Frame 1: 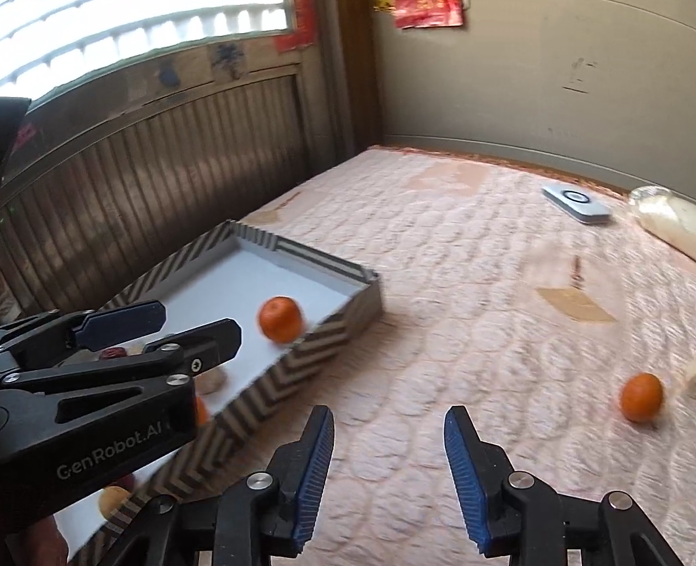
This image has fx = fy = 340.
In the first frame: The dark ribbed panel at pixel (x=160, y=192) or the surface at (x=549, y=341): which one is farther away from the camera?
the dark ribbed panel at pixel (x=160, y=192)
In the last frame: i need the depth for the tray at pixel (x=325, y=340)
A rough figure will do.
22 cm
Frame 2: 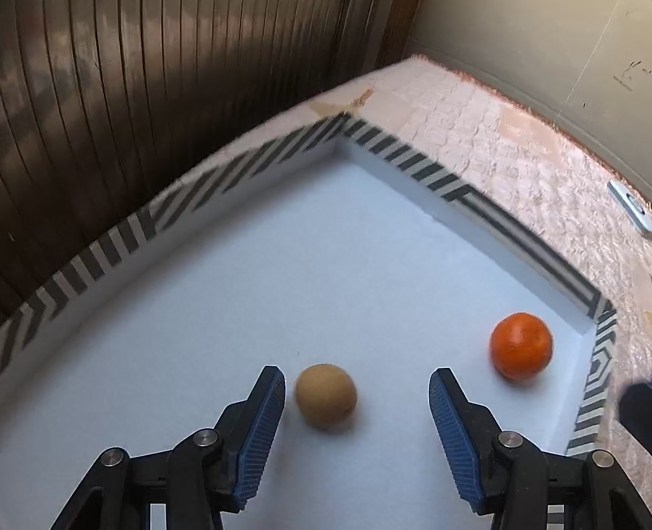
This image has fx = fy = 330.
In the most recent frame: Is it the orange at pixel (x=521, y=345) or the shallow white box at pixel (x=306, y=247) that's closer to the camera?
the orange
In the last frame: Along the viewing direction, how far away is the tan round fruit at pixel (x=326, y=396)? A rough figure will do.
11 cm
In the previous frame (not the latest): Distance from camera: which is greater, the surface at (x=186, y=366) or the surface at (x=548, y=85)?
the surface at (x=548, y=85)
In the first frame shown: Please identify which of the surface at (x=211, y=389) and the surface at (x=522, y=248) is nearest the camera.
the surface at (x=211, y=389)
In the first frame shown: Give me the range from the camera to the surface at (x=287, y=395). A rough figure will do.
21 cm
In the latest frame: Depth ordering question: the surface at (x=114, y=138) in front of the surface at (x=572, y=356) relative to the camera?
no
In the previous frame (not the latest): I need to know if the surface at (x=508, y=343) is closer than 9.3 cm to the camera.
no
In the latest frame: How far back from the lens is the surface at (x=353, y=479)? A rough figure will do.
11 cm
